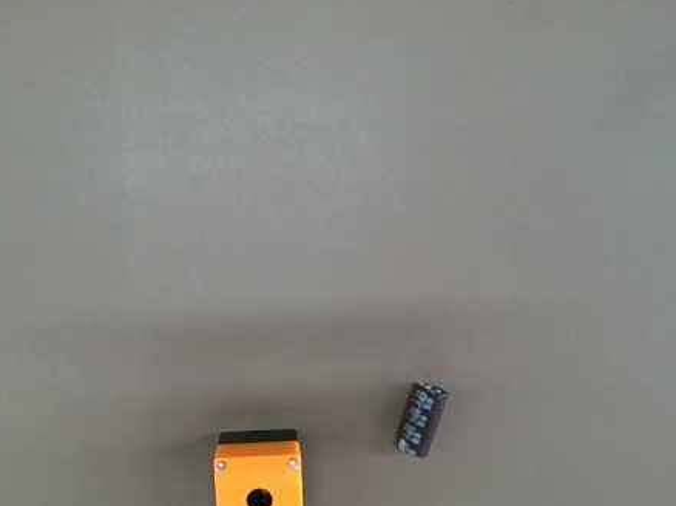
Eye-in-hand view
**Question:** Jaw opening for the small black cylinder (meters)? Tell me briefly.
**Answer:** 0.034 metres wide.

**Question:** The orange cube is how far from the camera (meters)? Answer in a sentence.
**Answer:** That's 0.509 metres.

**Question:** The small black cylinder: how long (meters)? Answer in a sentence.
**Answer:** I'd guess 0.067 metres.

